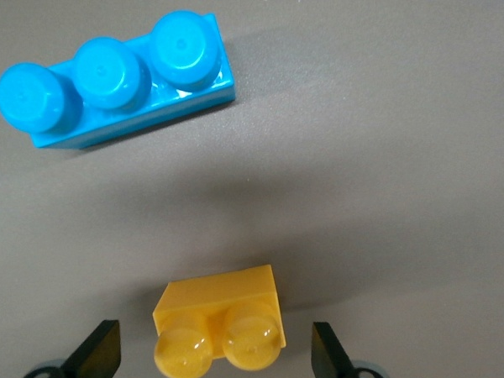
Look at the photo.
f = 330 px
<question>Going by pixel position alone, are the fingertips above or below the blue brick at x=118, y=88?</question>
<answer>In the image, the fingertips are below the blue brick at x=118, y=88.</answer>
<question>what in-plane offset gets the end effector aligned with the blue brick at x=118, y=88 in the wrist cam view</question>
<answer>Roughly 1.4in to the left and 4.3in up.</answer>
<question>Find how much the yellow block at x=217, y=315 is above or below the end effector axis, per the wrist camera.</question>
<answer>Move 0.3in up.</answer>
